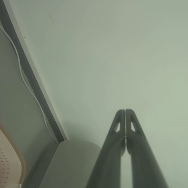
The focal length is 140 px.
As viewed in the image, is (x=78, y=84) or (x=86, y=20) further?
(x=78, y=84)

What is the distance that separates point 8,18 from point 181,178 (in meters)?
1.424

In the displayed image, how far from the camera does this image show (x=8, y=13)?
2.097ft

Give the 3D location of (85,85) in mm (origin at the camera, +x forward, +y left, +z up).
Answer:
(732, 37, 44)

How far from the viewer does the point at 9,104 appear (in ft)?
2.213

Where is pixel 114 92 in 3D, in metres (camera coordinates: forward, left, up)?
(0.711, -0.105, 0.008)

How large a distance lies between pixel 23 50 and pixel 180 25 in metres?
0.667

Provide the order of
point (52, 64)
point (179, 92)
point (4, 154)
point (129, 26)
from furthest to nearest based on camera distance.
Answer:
point (52, 64) → point (179, 92) → point (129, 26) → point (4, 154)

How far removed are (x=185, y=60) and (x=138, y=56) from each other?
0.204 meters

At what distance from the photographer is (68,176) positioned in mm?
611

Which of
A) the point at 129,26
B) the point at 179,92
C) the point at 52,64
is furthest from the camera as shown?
the point at 52,64

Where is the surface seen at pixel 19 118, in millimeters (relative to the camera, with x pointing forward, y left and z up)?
(715, 330, -111)

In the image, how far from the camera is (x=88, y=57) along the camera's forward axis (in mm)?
654

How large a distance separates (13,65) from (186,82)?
78.4 cm

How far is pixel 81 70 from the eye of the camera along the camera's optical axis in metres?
0.696

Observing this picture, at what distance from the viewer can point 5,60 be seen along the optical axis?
0.676 m

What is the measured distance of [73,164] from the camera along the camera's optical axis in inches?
25.91

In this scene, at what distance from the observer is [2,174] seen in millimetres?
495

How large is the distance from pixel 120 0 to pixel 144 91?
1.276 ft

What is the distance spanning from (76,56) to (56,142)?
595 millimetres

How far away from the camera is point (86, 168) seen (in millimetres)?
631

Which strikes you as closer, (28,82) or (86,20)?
(86,20)

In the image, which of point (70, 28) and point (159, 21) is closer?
point (159, 21)
